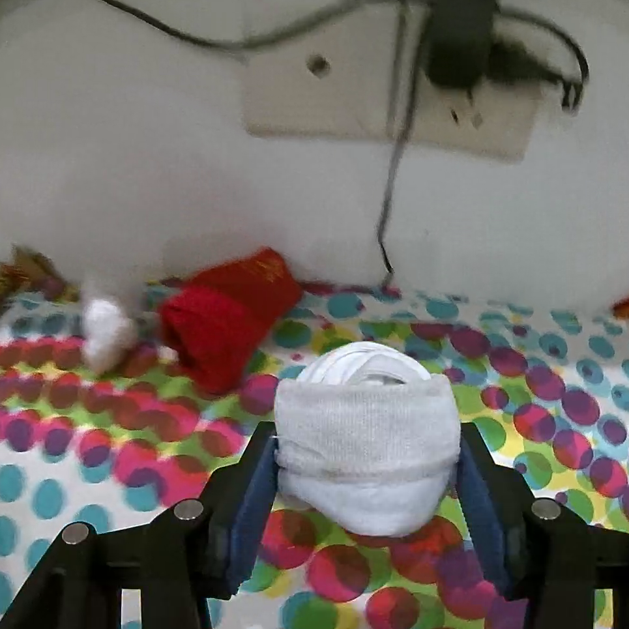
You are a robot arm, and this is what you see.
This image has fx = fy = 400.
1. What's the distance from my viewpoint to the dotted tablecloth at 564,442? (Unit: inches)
8.4 in.
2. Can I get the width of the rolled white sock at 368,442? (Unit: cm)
5.0 cm.
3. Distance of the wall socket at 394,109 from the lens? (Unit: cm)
20.4 cm.
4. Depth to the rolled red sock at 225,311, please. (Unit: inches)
8.1 in.
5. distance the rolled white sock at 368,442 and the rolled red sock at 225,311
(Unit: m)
0.136 m.
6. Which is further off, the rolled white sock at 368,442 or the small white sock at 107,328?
The small white sock.
